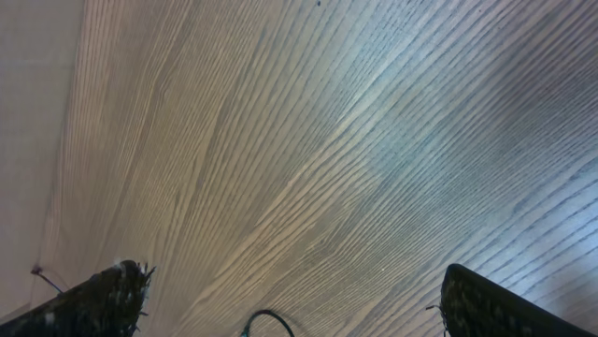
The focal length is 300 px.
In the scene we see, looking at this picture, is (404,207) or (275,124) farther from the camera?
(275,124)

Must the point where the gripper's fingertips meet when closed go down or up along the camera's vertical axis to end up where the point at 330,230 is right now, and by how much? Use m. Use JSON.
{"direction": "down", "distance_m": 0.038}

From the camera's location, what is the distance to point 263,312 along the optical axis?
43.7 centimetres

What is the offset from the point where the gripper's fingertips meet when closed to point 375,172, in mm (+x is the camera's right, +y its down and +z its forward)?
(79, -29, 207)

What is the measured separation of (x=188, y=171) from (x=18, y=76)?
0.30 metres

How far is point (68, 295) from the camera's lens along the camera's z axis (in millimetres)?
67

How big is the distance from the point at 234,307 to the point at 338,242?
0.735 feet

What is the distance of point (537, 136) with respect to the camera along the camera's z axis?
23.6 centimetres

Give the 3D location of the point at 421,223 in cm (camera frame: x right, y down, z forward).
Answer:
(12.3, 5.5, 29.7)

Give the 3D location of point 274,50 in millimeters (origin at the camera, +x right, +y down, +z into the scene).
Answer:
(-23, -119, 309)

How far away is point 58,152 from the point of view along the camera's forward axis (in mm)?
552

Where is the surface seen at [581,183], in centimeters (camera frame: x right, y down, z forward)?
(22.1, 1.2, 23.3)

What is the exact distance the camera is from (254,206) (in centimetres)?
38.4

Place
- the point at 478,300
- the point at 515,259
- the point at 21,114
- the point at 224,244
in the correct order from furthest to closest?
the point at 21,114, the point at 224,244, the point at 515,259, the point at 478,300

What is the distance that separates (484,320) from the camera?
7.7 centimetres

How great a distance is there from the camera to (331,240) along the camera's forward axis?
13.74 inches

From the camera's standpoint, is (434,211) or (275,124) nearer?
(434,211)

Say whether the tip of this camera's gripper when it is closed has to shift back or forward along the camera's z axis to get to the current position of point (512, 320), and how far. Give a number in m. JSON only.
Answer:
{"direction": "back", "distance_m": 0.027}

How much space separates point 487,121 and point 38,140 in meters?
0.68

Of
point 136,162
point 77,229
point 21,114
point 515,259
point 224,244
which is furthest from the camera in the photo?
point 77,229

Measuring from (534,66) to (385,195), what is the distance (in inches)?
6.21

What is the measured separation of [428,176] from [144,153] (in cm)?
38.5

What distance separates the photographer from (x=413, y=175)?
0.29m

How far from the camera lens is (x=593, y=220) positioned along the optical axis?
23.7 centimetres

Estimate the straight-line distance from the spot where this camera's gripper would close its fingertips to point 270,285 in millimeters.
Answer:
345

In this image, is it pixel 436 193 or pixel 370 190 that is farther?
pixel 370 190

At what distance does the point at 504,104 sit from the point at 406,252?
16.5 cm
